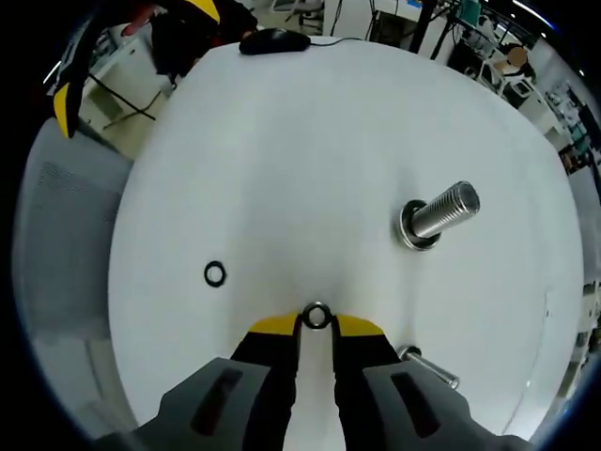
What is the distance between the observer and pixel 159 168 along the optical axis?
0.493 ft

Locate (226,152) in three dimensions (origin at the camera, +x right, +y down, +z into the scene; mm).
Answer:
(-68, -66, 151)

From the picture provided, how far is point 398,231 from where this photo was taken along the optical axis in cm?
12.4

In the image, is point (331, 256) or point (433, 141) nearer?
point (331, 256)

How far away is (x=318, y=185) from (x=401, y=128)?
0.107 m

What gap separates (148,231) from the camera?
0.440 ft

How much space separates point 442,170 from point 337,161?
102 mm

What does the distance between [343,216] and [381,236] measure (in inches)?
1.20

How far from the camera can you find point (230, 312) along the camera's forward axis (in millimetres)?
119

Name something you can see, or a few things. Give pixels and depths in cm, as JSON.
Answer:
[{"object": "table", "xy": [282, 150], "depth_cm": 15.1}, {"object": "washer", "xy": [316, 316], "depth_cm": 11.9}]

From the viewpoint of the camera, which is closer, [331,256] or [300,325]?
[300,325]

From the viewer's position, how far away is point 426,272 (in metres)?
0.126

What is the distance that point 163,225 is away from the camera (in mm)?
135

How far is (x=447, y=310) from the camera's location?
11.7 centimetres

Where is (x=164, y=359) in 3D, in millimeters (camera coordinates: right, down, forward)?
(-117, 106, 106)

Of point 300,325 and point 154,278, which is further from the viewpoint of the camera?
point 154,278

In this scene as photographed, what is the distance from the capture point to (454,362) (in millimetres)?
105

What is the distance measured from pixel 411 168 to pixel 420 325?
0.126 m
